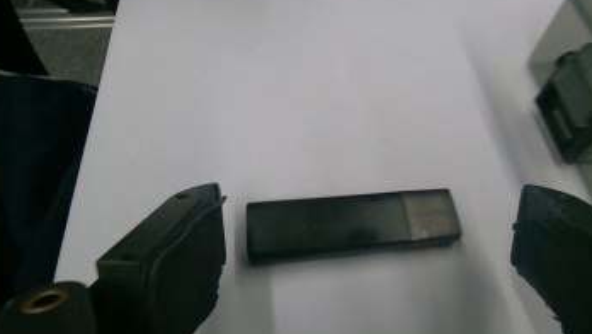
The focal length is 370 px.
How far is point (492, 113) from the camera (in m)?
0.137
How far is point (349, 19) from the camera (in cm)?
15.8
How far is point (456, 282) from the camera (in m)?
0.107
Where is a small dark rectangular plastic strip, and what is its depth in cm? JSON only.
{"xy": [305, 229], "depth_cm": 10.5}
